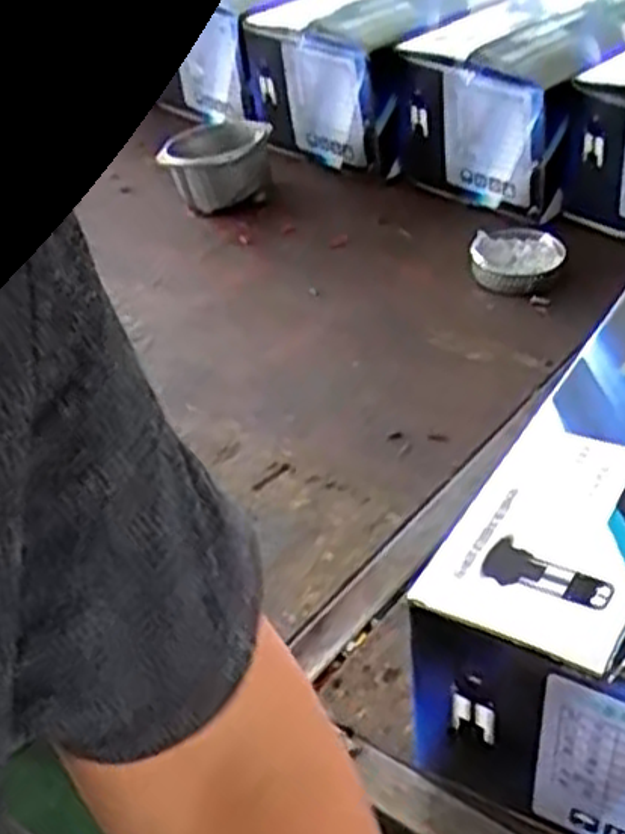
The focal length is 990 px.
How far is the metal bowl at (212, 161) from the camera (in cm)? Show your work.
Edge pixels: (155, 161), (268, 161)
Actual size ≈ 14.7 cm
Size in the image = 268 - 155 = 113 px
Distance from the camera = focal length × actual size / size in the image = 990 × 14.7 / 113 = 128.8 cm
